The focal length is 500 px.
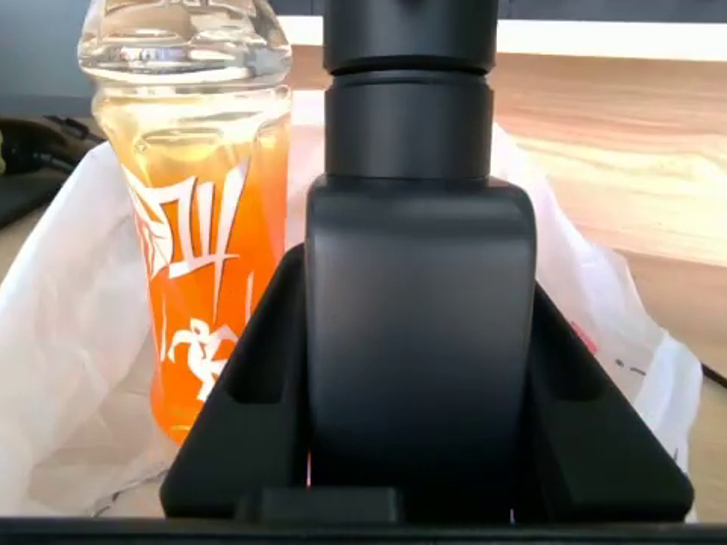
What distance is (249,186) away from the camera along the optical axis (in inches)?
6.23

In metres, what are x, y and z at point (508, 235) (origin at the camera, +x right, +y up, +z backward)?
(0.021, 0.005, -0.072)

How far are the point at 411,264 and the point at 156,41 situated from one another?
0.111 metres

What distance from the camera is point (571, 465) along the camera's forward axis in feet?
0.226

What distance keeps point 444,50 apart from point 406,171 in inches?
0.79

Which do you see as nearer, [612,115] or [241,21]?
[241,21]

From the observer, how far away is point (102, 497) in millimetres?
192

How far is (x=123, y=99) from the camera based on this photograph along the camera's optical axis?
0.143m

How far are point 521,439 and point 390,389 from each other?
0.024 m

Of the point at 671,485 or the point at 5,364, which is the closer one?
the point at 671,485

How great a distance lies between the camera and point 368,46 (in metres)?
0.080

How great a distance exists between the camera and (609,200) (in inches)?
16.04

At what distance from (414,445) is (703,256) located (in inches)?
16.51

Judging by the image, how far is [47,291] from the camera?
0.631ft

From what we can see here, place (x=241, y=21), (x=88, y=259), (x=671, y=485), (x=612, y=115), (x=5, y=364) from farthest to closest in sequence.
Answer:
1. (x=612, y=115)
2. (x=88, y=259)
3. (x=5, y=364)
4. (x=241, y=21)
5. (x=671, y=485)

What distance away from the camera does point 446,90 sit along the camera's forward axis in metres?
0.081

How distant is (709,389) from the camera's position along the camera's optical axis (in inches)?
10.51

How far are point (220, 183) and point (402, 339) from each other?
98 mm

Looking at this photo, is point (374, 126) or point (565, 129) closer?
point (374, 126)

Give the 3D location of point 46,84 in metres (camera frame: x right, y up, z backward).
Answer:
(-0.248, 0.148, -0.386)

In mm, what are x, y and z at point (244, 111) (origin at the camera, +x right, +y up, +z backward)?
(-35, 48, -147)

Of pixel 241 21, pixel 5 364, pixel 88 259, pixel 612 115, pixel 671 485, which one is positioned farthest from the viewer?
pixel 612 115

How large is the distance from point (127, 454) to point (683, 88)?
0.414m
